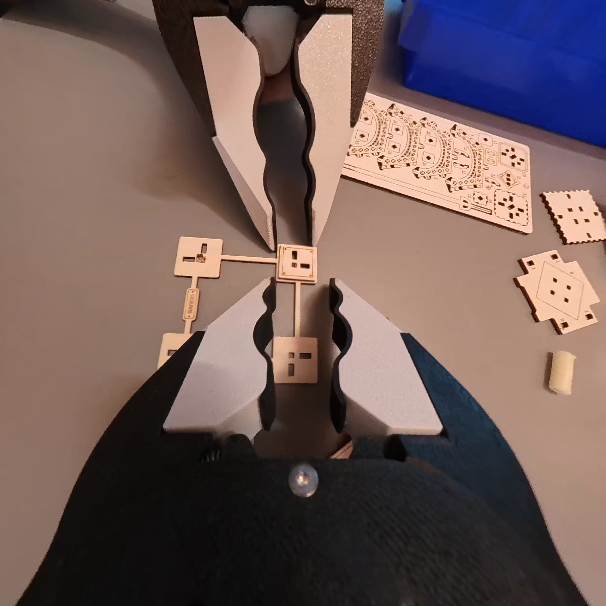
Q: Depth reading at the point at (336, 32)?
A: Measured from the camera, the point at (336, 32) is 112mm away.
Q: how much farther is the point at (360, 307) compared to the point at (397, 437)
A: From the viewpoint, the point at (360, 307) is farther than the point at (397, 437) by approximately 44mm.
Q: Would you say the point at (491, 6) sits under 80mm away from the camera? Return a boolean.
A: false
